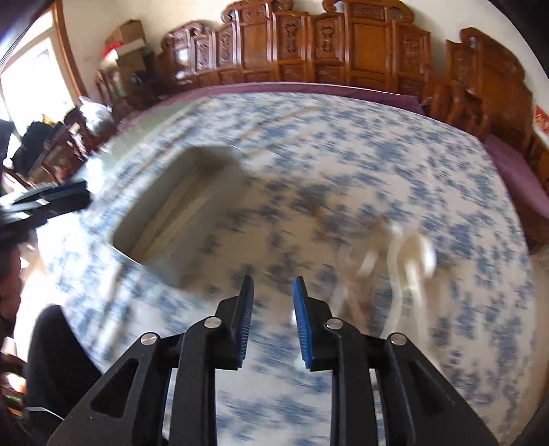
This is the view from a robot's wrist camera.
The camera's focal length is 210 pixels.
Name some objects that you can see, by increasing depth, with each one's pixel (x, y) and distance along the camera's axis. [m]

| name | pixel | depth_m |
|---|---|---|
| white spoon | [411, 259] | 0.192 |
| gray rectangular tray | [220, 167] | 0.336 |
| purple seat cushion | [411, 104] | 0.727 |

